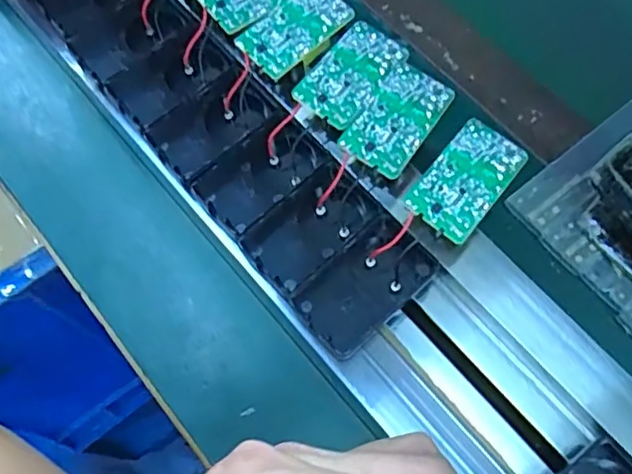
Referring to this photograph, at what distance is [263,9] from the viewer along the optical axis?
0.360 meters

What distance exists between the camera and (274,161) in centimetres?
35.5

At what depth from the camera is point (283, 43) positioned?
351 mm

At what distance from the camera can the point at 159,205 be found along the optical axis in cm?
42.6

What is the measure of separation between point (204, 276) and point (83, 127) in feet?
0.488

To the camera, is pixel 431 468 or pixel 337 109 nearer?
pixel 431 468

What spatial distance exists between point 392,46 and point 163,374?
23.9 cm

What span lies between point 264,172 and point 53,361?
336 millimetres

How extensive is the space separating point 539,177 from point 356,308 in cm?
17.2

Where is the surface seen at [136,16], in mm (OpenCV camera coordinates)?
(-112, -138, 392)

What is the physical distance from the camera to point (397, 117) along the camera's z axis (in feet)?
1.072

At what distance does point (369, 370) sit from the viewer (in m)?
0.304

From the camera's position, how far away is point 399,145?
12.65 inches

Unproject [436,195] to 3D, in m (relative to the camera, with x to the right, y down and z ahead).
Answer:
(0.062, -0.021, 0.307)

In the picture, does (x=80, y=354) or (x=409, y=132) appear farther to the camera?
(x=80, y=354)

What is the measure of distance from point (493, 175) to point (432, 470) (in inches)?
6.71

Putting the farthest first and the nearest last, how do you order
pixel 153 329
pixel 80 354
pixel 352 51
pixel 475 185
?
pixel 80 354 > pixel 153 329 > pixel 352 51 > pixel 475 185

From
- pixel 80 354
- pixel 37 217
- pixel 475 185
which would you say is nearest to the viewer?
pixel 475 185

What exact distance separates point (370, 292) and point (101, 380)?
436 mm

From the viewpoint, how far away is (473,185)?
0.309 meters

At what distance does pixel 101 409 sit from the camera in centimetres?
69.2

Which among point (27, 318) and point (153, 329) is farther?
point (27, 318)

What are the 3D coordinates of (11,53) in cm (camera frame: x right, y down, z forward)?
(-23.1, -13.9, 47.6)
